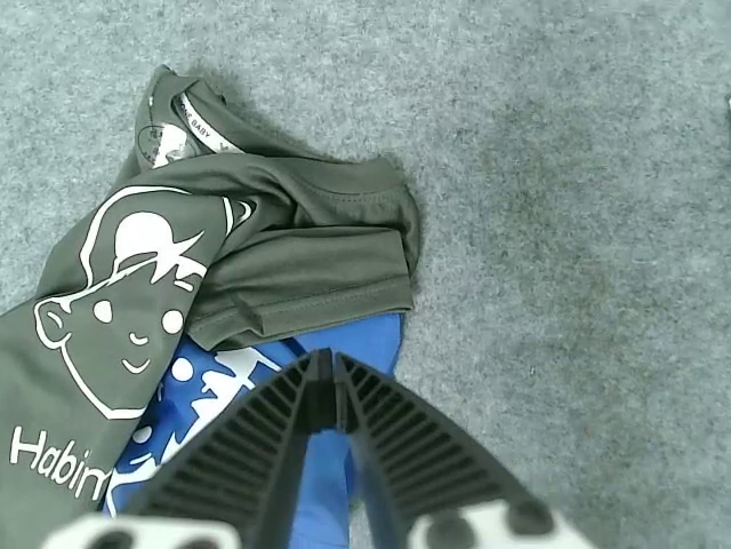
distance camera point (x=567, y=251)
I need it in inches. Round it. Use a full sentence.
The estimated depth of point (x=567, y=251) from the camera is 11 inches.
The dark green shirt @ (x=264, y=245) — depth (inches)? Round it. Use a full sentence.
The dark green shirt @ (x=264, y=245) lies at roughly 10 inches from the camera.
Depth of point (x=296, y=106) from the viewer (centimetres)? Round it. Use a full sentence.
The range from the camera to point (x=296, y=106) is 30 centimetres.
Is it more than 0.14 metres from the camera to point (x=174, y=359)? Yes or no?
yes
